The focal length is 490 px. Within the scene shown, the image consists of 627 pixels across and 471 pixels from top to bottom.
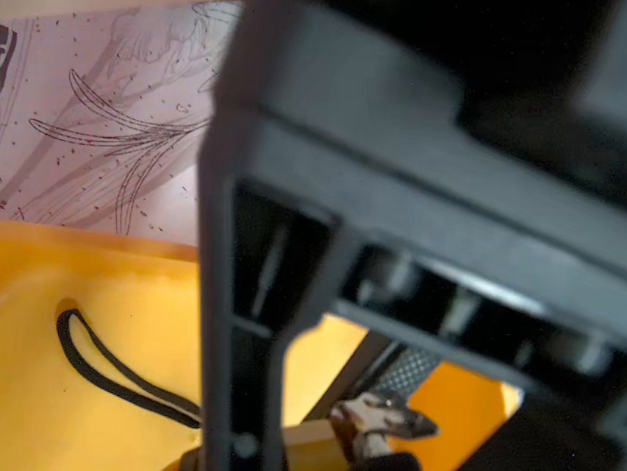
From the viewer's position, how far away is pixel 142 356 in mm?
231

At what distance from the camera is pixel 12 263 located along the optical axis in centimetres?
21.3

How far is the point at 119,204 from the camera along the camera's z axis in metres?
0.239

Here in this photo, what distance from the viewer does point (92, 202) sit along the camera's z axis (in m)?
0.237

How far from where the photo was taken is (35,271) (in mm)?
224

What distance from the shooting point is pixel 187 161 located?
24.8 centimetres

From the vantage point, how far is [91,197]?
23.7 centimetres

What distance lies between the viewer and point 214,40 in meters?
0.257

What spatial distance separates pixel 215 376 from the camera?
0.049 metres
